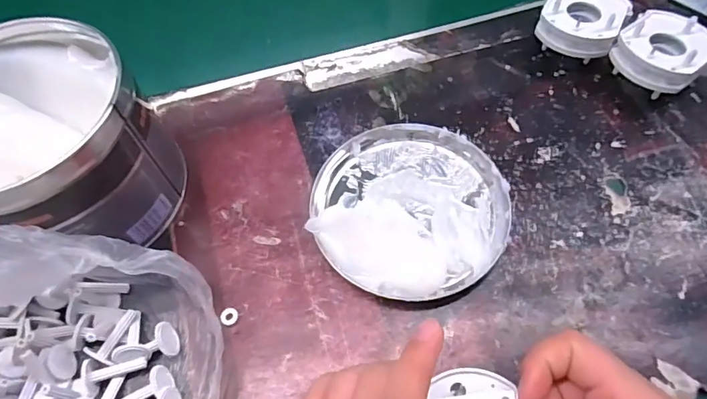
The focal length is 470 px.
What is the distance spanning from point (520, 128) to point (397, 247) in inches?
5.58

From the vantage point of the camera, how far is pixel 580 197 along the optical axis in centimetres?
32.3

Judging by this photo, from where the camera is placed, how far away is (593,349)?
20.8cm

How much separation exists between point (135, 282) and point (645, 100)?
1.278 ft

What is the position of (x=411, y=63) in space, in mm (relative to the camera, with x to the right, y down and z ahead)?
(48, -113, 394)

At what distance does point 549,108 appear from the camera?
1.185ft

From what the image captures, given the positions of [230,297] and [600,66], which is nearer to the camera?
[230,297]

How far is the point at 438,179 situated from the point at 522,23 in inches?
7.04

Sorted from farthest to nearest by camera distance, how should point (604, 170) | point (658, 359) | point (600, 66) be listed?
point (600, 66)
point (604, 170)
point (658, 359)

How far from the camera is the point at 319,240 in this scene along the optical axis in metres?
0.300

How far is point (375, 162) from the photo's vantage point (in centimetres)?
34.5

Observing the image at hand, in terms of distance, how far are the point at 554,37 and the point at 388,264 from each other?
8.85 inches

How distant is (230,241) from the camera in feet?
1.048

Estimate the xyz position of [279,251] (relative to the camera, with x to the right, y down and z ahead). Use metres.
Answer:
(-0.049, 0.034, 0.314)

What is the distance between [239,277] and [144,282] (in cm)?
6.5

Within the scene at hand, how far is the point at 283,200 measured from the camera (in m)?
0.334

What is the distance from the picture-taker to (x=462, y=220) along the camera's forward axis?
1.029 feet

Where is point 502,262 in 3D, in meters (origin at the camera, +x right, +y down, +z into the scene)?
(0.095, 0.040, 0.303)

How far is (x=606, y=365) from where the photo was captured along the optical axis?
0.202m

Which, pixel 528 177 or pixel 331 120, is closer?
pixel 528 177

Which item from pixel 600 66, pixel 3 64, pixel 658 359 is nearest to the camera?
pixel 658 359

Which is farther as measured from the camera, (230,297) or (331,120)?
(331,120)

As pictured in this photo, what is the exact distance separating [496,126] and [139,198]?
0.256 m
